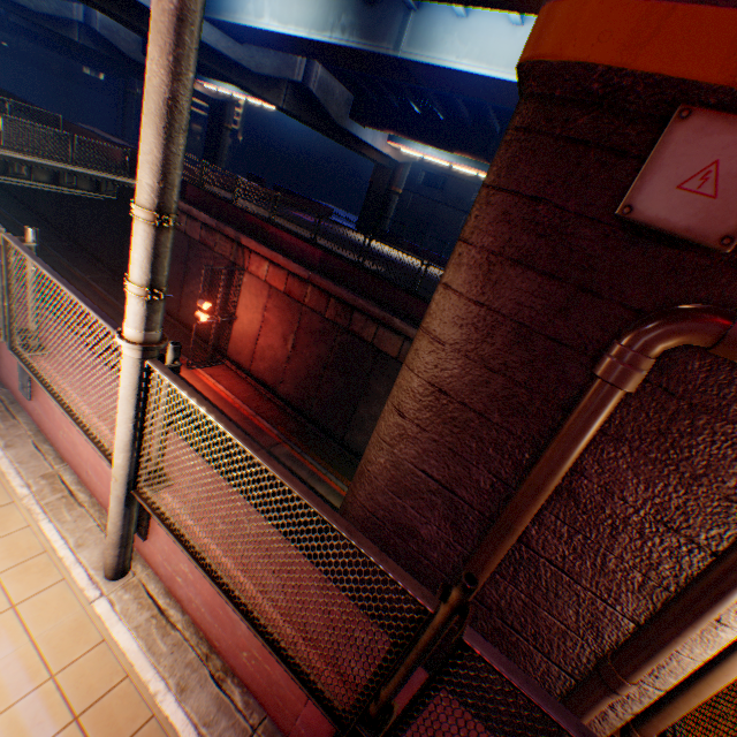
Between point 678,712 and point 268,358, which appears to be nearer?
point 678,712

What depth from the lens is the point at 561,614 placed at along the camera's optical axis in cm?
300

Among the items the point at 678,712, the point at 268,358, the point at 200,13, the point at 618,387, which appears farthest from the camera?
the point at 268,358

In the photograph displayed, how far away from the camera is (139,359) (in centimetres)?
233

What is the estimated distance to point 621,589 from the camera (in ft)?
8.95

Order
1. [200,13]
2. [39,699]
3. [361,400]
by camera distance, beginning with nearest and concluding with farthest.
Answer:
[200,13] < [39,699] < [361,400]

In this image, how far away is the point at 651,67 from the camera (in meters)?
2.09

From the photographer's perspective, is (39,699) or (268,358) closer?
(39,699)

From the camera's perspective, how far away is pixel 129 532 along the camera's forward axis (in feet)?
9.95

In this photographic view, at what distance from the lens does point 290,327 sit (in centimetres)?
1620

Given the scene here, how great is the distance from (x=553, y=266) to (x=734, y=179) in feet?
3.08

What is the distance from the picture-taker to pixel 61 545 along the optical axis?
3.35 metres

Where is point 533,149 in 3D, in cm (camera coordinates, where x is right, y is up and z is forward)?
(113, 150, 253)

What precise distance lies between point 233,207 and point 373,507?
1700 cm

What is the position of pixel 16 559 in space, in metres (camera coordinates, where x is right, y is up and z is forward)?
(-2.99, -1.62, 3.13)

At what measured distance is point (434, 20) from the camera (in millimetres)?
11391

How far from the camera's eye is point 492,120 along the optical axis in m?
19.4

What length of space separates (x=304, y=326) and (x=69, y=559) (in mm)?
12981

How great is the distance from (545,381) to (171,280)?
71.5ft

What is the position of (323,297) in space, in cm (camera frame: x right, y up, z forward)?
(-184, 287, 1493)

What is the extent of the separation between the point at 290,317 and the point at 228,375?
4589 millimetres

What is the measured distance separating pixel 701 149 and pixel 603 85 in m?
0.70

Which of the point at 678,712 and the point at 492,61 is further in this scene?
the point at 492,61
